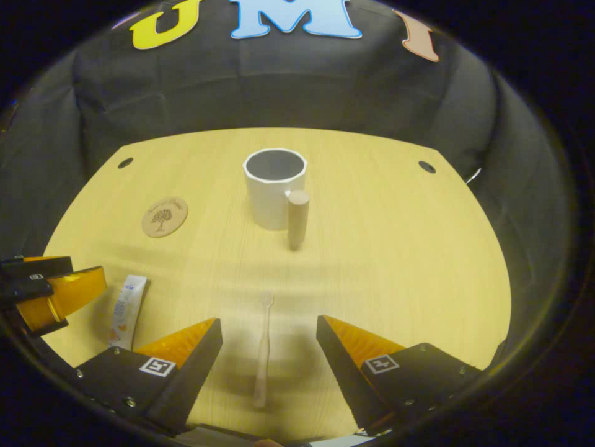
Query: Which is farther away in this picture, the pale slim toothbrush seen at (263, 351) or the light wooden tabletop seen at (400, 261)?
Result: the light wooden tabletop
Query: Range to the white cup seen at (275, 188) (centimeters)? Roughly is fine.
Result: about 22 centimeters
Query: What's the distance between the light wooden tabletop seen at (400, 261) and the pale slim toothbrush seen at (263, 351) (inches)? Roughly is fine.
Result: about 9 inches
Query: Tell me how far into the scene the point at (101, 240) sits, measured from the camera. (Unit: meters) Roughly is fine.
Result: about 0.23 meters
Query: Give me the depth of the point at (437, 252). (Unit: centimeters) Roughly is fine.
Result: about 28 centimeters
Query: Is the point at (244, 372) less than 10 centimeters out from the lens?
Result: no
